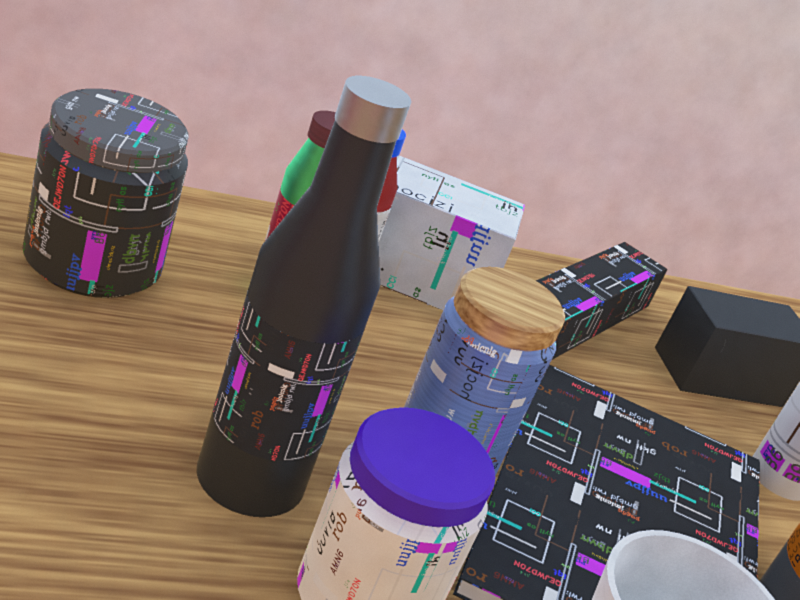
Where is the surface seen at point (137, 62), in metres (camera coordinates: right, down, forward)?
(-0.256, -0.231, 1.074)

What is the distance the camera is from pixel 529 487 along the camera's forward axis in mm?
644

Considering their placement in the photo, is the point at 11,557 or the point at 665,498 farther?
the point at 665,498

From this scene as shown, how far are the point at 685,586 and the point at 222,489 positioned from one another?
0.233 m

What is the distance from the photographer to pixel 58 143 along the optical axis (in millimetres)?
638

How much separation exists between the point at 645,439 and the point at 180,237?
0.347 meters

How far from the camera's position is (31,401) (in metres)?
0.591

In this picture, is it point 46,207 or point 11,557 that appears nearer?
point 11,557

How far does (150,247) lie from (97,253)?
0.109 feet

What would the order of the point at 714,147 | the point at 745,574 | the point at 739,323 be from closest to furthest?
the point at 745,574, the point at 739,323, the point at 714,147

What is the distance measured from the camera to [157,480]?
57.2 cm

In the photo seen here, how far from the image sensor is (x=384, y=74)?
113.1cm

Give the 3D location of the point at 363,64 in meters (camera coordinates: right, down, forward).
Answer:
(-0.037, -0.239, 1.120)

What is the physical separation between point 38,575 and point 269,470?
0.119 m

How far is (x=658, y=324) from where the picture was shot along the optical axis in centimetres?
89.4

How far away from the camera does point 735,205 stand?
1.316 metres

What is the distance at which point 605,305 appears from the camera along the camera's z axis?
2.686 ft

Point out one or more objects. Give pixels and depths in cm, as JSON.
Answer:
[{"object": "box", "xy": [732, 347], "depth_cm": 80.0}]
